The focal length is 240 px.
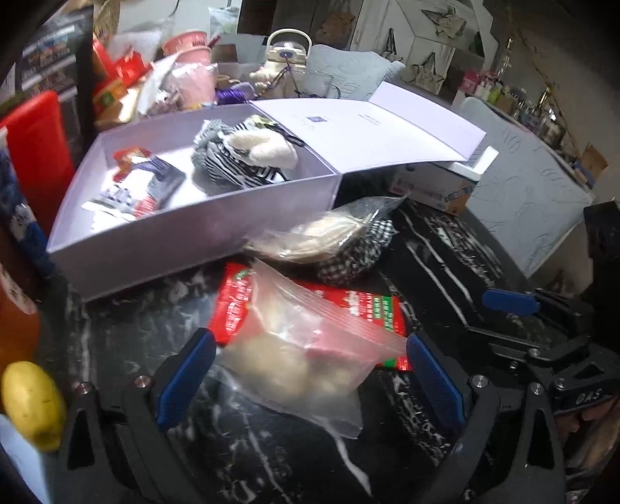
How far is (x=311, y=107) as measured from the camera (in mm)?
275

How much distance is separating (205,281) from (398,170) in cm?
24.8

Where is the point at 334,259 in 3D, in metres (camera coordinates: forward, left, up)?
(0.160, -0.018, 0.002)

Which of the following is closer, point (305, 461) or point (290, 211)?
point (305, 461)

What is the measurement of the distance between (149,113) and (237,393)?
0.35 metres

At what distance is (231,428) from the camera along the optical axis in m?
0.10

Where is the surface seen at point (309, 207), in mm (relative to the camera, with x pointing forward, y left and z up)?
(185, -1, 43)

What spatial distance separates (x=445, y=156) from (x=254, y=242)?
0.25m

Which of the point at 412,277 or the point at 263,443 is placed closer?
the point at 263,443

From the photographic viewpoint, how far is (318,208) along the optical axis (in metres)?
0.19

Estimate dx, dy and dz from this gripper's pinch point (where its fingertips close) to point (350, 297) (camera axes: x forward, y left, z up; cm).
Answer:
(3.3, -2.9, 1.0)

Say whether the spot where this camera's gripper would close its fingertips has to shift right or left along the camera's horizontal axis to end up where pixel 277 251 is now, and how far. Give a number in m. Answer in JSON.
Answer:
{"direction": "left", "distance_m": 0.019}

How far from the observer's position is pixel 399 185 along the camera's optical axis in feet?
0.92

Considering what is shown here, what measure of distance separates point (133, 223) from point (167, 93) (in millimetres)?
266

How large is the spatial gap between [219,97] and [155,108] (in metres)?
0.09

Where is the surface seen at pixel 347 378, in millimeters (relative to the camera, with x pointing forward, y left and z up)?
(127, -23, -68)

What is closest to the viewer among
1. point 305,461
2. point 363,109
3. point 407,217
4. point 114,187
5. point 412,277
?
point 305,461

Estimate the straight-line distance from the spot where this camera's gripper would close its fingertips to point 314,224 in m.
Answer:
0.06

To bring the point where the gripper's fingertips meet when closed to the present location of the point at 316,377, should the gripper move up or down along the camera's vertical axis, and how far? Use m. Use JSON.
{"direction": "down", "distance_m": 0.032}

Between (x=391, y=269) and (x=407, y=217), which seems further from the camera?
(x=407, y=217)

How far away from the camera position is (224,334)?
136mm

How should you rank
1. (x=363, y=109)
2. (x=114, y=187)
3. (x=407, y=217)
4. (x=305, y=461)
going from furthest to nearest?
(x=363, y=109), (x=407, y=217), (x=114, y=187), (x=305, y=461)

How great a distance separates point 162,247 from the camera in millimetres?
137

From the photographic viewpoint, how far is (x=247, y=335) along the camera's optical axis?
13.6 cm

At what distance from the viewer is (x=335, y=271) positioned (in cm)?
15.9

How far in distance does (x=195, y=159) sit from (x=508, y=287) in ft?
1.32

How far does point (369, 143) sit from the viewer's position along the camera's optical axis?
21.5cm
